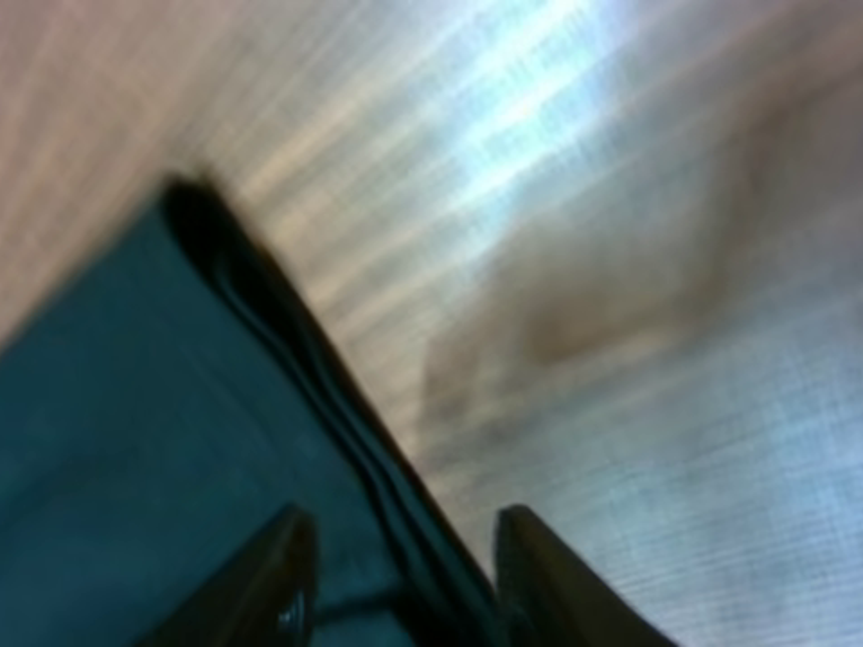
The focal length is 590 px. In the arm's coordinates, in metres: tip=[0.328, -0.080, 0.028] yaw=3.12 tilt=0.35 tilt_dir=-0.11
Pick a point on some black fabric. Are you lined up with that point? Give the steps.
Black fabric: at (166, 416)
Spot straight below the gripper: (463, 416)
Gap right in the image: about -0.083 m
Gap up in the image: about -0.018 m
Image right, in the arm's axes = (cos(yaw), sin(yaw)) = (cos(3.12), sin(3.12)) = (-1.000, 0.022)
Image up, in the arm's axes = (-sin(yaw), cos(yaw)) = (-0.022, -1.000)
Move = gap right * image right + gap up * image up = -0.083 * (-1.000, 0.022) + (-0.018) * (-0.022, -1.000) = (0.083, 0.016) m
Target = tip + move = (0.328, -0.080) + (0.083, 0.016) = (0.411, -0.064) m
Length of the move = sqrt(0.083^2 + 0.016^2) = 0.085 m
Lined up (within 0.02 m)? 0.085 >= 0.02, so no
